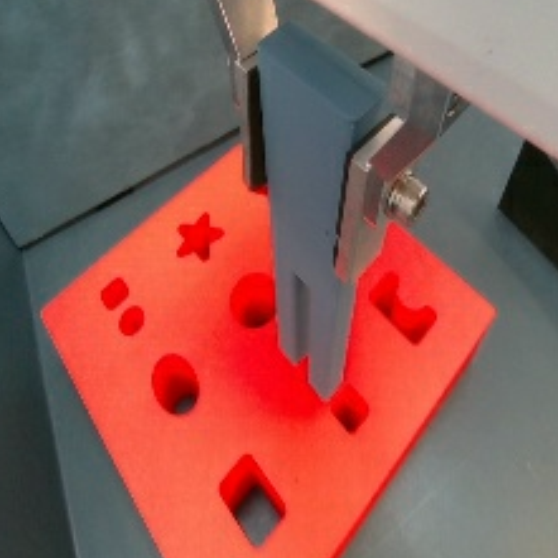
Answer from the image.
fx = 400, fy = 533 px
Operator: Determine whether the spot at pixel (49,124) is located at a distance greater than 70 centimetres from the camera. Return a boolean.
Robot: false
Operator: Estimate depth: the spot at pixel (94,546). Report lengths in centimeters.
Robot: The depth is 26.0 centimetres.
Operator: Report the depth value at the spot at pixel (377,498). Report lengths in centimeters.
Robot: About 25.5 centimetres from the camera.
Operator: Which sits closer to the camera, the spot at pixel (556,200) or the spot at pixel (114,6), in this frame?
Robot: The spot at pixel (556,200) is nearer the lens.
Operator: Estimate depth: the spot at pixel (256,407). Report lengths in centimeters.
Robot: That's 24.5 centimetres.
Operator: Depth to the spot at pixel (493,556), please. Report lengths in centimeters.
Robot: About 24.2 centimetres.
Operator: how far between the spot at pixel (49,124) and the spot at pixel (114,6)
Report lengths in centimeters.
Robot: 10.7 centimetres
Operator: Now find how far the spot at pixel (556,200) is from the spot at pixel (493,556). Report lengths in centimeters.
Robot: Somewhere around 21.5 centimetres.
